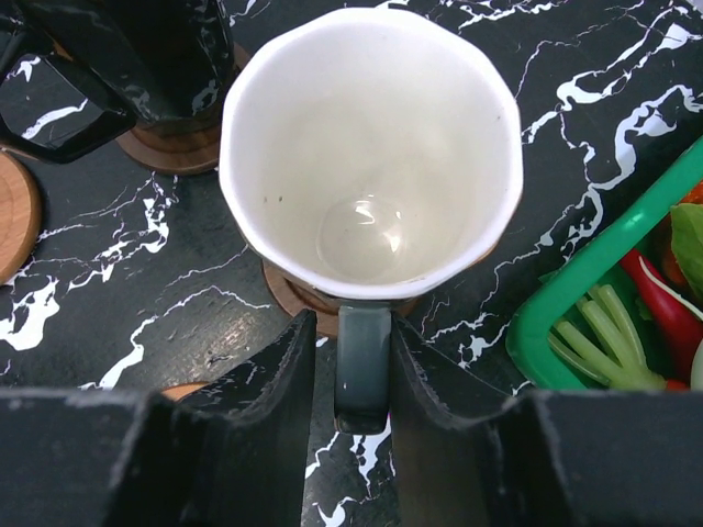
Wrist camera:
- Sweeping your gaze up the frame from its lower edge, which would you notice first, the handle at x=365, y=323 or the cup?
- the handle
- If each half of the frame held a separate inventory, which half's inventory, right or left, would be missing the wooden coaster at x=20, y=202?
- right
